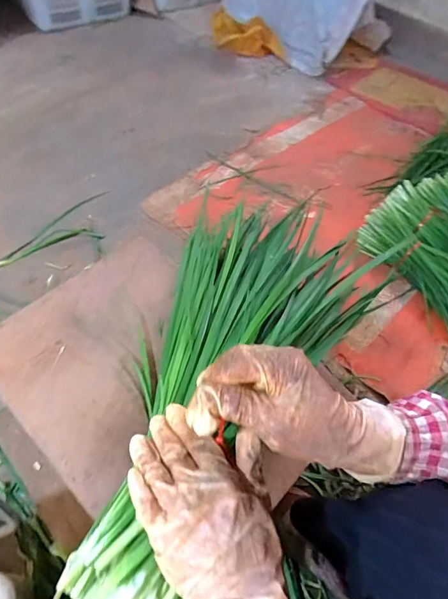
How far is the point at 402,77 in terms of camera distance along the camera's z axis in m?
1.408

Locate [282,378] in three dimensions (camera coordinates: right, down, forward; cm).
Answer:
(3.8, 5.1, 25.9)

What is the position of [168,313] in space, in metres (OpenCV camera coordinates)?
(-0.069, 0.017, 0.489)

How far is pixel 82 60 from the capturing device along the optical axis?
51.57 inches

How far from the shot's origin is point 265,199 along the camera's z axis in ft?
3.363

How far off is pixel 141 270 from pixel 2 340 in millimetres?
187

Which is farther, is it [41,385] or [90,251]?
[90,251]

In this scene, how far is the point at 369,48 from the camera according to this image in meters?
1.495

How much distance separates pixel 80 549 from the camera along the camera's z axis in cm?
31.7

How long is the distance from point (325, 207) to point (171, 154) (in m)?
0.462

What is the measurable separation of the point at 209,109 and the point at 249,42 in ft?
1.350

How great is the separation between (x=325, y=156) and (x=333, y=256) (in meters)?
0.732

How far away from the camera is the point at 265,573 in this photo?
264 millimetres

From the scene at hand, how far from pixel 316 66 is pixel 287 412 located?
1513 mm

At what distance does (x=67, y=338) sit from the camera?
462 millimetres

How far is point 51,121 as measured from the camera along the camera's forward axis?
1.093m

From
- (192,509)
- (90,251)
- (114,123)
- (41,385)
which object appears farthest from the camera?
(114,123)

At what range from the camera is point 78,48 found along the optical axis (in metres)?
1.287

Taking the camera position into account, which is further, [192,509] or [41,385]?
[41,385]

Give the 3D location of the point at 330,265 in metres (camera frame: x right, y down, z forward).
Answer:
(0.129, -0.041, 0.479)

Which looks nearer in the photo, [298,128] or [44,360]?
[44,360]

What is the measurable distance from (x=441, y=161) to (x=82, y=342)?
3.490 feet

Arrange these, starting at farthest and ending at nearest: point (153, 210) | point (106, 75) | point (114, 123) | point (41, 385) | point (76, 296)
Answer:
point (106, 75) > point (114, 123) > point (153, 210) > point (76, 296) > point (41, 385)
